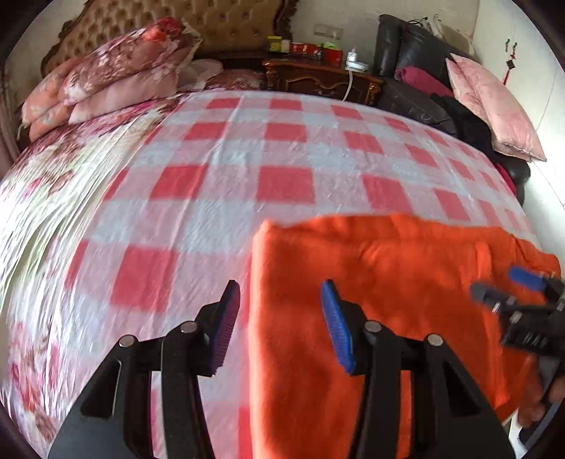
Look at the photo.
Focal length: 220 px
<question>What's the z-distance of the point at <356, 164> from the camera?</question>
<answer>0.250 metres</answer>
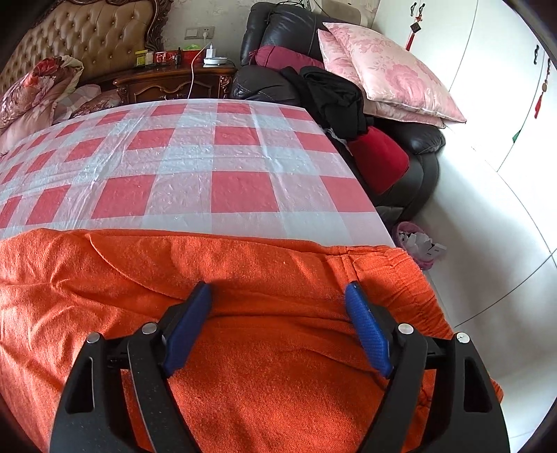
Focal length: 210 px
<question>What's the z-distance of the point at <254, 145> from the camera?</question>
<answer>0.242 metres</answer>
